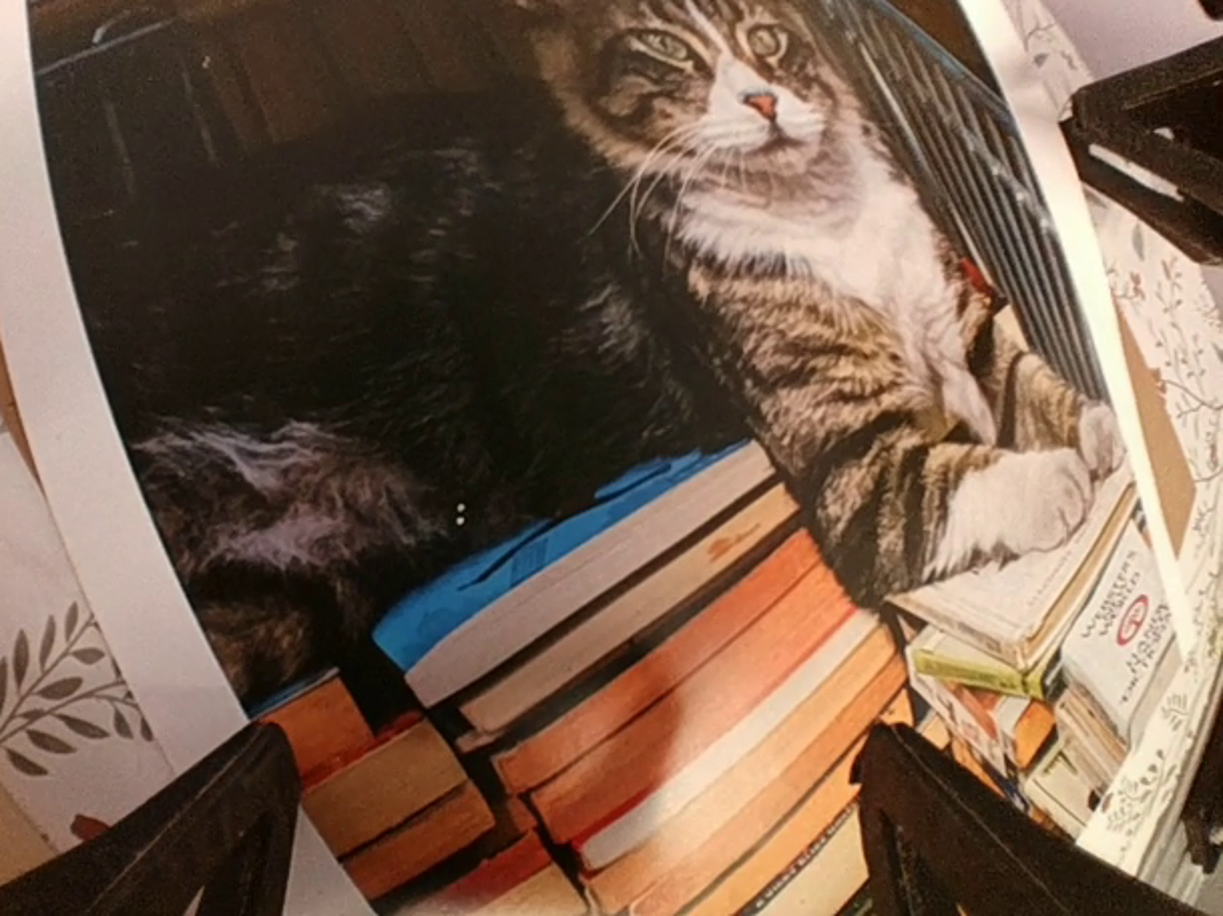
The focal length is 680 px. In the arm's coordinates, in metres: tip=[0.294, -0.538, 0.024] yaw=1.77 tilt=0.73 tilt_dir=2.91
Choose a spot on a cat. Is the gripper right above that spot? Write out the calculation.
Cat: pixel (681, 254)
Spot straight below the gripper: (536, 740)
Offset right in the picture ≈ 0.031 m
Offset up in the picture ≈ 0.096 m
Picture right, in the arm's axes = (cos(yaw), sin(yaw)) = (cos(1.77), sin(1.77)) = (-0.198, 0.980)
Picture up, in the arm's axes = (-sin(yaw), cos(yaw)) = (-0.980, -0.198)
Move = offset right · picture right + offset up · picture up = 0.031 · (-0.198, 0.980) + 0.096 · (-0.980, -0.198) = (-0.100, 0.011) m
Target = tip + move = (0.294, -0.538) + (-0.100, 0.011) = (0.194, -0.527) m
Length of the move = √((-0.100)² + 0.011²) = 0.101 m
Lined up (within 0.02 m)? 0.101 ≥ 0.02, so no
